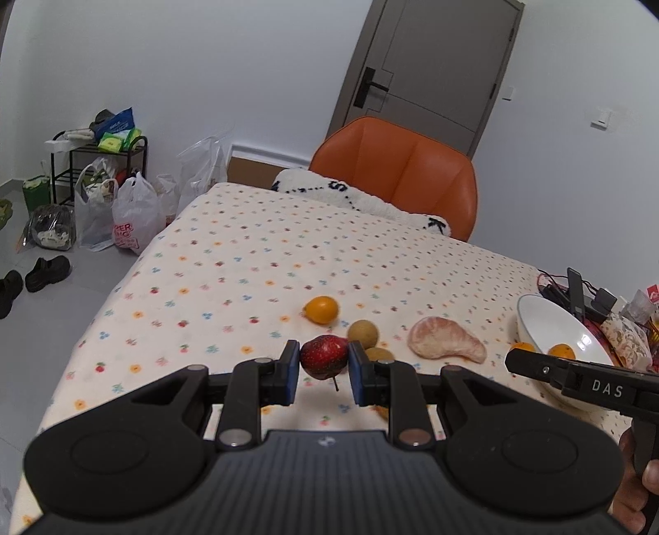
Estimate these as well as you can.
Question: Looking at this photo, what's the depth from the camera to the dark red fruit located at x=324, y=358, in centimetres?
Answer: 13.9

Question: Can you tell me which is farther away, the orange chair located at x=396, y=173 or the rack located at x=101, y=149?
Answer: rack

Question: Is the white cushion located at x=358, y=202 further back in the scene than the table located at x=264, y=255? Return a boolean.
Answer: true

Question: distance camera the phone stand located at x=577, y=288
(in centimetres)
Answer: 43.5

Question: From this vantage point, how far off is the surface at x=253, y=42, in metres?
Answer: 1.201

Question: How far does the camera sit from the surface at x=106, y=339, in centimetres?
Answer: 16.9

